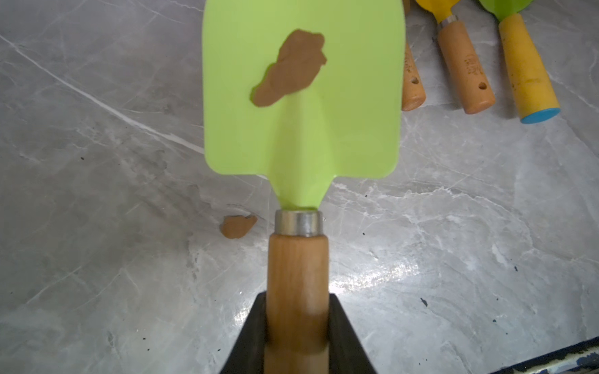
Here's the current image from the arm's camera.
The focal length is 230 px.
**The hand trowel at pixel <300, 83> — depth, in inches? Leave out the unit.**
3.3

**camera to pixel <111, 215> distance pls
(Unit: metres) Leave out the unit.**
0.192

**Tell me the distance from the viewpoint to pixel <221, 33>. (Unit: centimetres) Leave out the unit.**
8.1

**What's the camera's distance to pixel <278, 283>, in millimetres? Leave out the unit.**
75

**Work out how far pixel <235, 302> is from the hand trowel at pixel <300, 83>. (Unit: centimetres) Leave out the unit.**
18.4

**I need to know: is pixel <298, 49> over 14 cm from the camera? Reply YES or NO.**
NO

